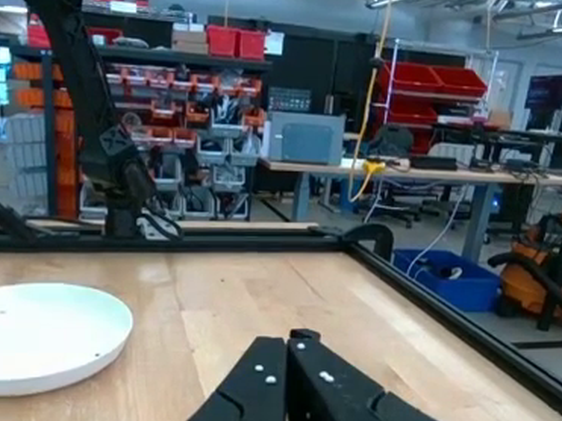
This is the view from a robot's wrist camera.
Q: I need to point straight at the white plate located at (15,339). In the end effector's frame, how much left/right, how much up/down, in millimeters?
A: The gripper should go 217 mm left and 174 mm down.
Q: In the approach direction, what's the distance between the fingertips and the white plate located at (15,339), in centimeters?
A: Estimated 30.8 cm.
